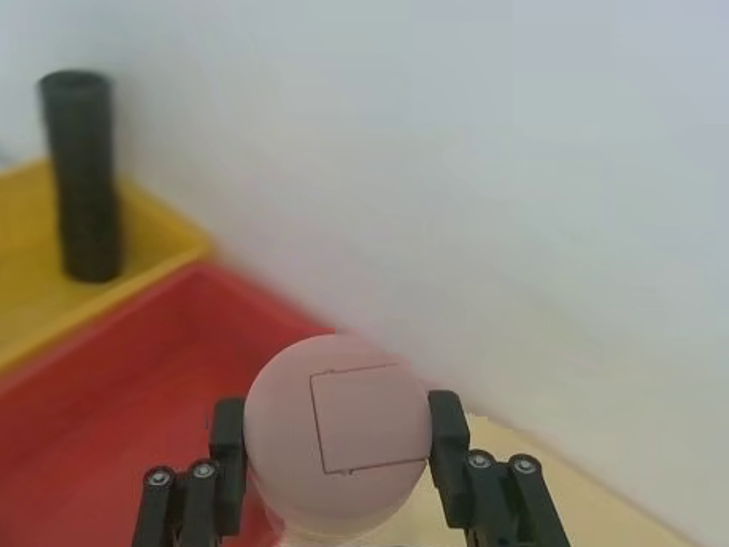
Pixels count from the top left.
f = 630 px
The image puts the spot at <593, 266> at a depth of 0.29 m.
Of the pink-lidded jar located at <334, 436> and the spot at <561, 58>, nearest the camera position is the pink-lidded jar located at <334, 436>.
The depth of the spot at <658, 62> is 0.24 m.
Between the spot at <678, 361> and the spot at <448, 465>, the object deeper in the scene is the spot at <678, 361>.
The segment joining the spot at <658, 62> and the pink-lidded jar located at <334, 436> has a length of 0.19 m.
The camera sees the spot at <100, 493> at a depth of 0.35 m.
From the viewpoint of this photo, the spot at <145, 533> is 0.13 m away.
